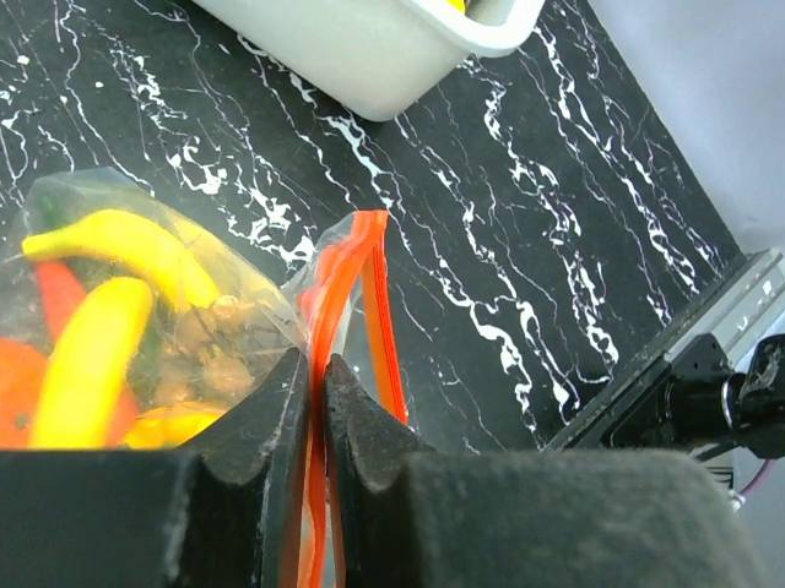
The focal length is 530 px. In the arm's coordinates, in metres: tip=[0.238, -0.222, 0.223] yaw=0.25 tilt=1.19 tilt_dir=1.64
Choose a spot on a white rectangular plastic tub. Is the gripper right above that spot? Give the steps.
White rectangular plastic tub: at (372, 49)
Where the gripper would land: (185, 411)
Error right in the image ≈ 0.093 m
Error up in the image ≈ 0.239 m
Image right, in the arm's axes = (cos(yaw), sin(yaw)) = (cos(0.25), sin(0.25)) = (0.969, 0.247)
Image up, in the arm's axes = (-sin(yaw), cos(yaw)) = (-0.247, 0.969)
Move = error right × image right + error up × image up = 0.093 × (0.969, 0.247) + 0.239 × (-0.247, 0.969) = (0.031, 0.255) m
Target = tip + move = (0.238, -0.222) + (0.031, 0.255) = (0.269, 0.033) m
Distance to move = √(0.031² + 0.255²) = 0.257 m
Lined up (within 0.02 m)? 0.257 ≥ 0.02, so no
